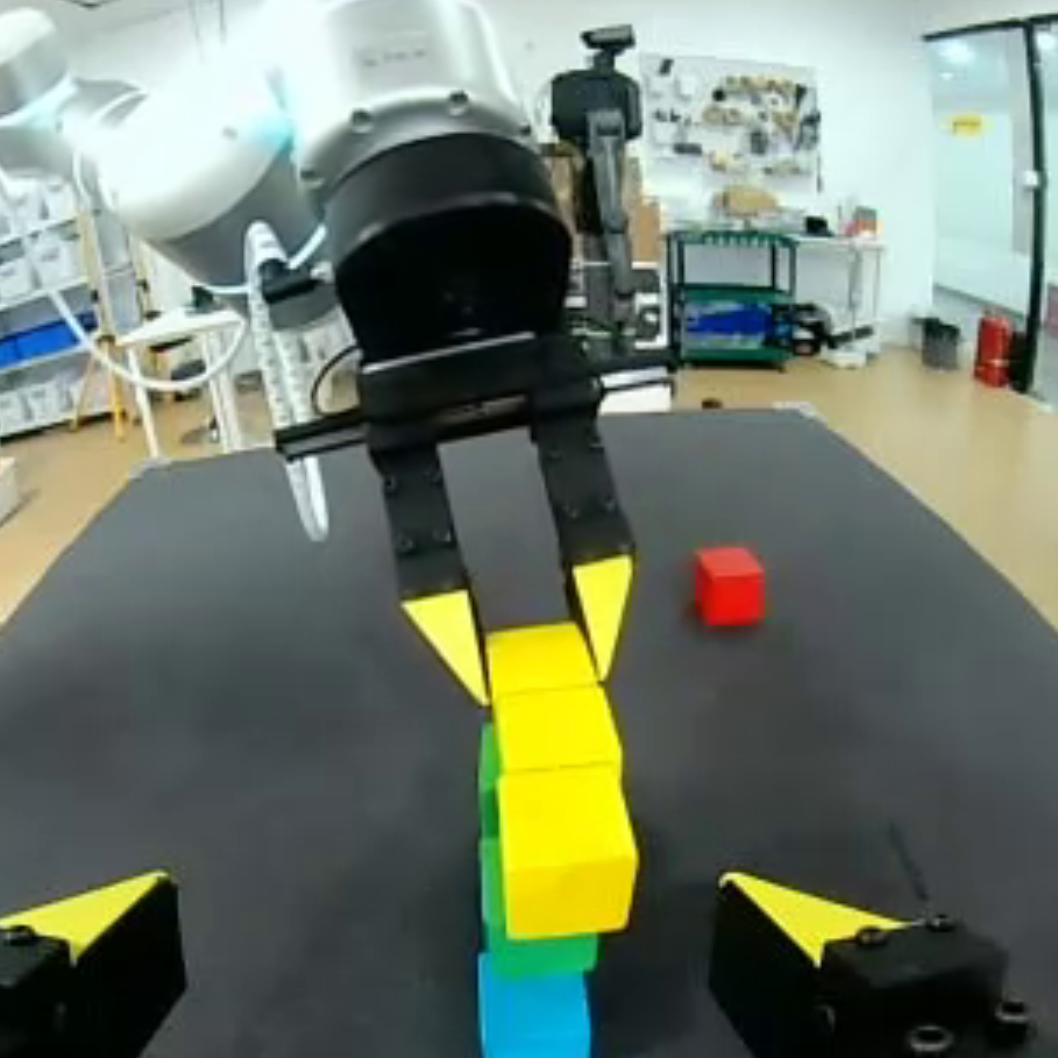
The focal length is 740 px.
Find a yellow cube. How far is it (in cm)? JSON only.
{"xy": [563, 818], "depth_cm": 16.6}
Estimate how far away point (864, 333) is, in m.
3.737
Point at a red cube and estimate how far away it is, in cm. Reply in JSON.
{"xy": [724, 581], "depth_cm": 36.8}
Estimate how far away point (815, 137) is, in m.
3.416
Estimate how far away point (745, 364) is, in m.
3.698
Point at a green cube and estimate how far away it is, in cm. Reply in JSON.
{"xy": [515, 958], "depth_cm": 18.6}
